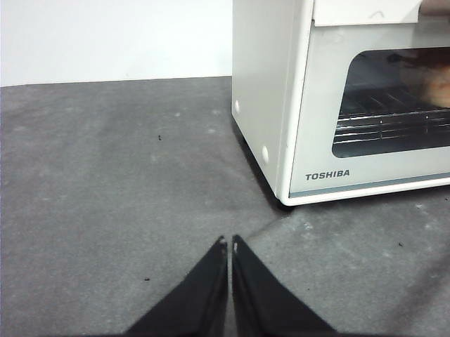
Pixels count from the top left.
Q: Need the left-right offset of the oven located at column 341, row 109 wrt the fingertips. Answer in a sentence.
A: Centering the tool tip on the oven located at column 341, row 109 calls for a sideways translation of 86 millimetres to the right.
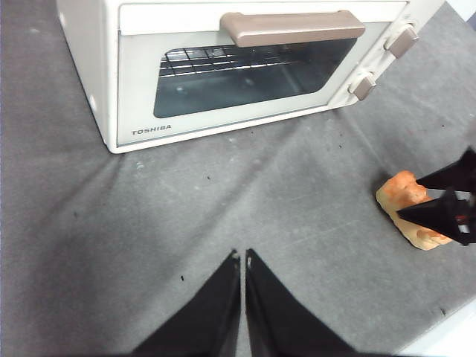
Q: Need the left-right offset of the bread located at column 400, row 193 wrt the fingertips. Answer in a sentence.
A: Centering the tool tip on the bread located at column 400, row 193 calls for a sideways translation of 199 millimetres to the right.
